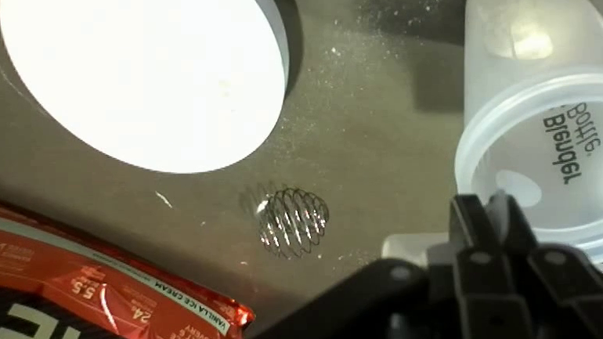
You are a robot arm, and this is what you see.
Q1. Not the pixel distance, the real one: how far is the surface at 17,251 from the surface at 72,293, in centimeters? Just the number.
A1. 5.5

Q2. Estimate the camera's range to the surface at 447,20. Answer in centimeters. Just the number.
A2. 37.2

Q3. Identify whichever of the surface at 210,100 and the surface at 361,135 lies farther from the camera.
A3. surface at 361,135

